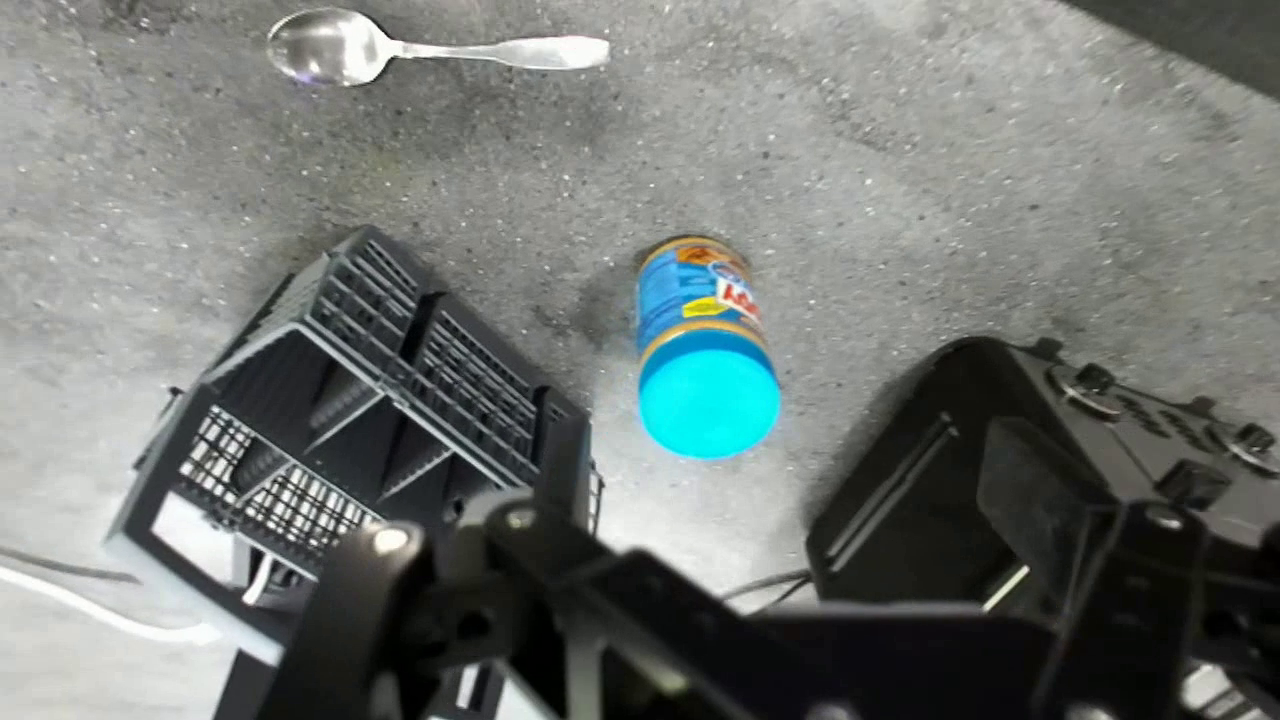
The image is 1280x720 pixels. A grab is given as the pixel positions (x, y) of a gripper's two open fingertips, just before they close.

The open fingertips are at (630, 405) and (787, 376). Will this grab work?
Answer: Yes

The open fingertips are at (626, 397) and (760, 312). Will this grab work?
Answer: Yes

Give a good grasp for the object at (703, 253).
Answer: [[621, 384], [788, 357]]

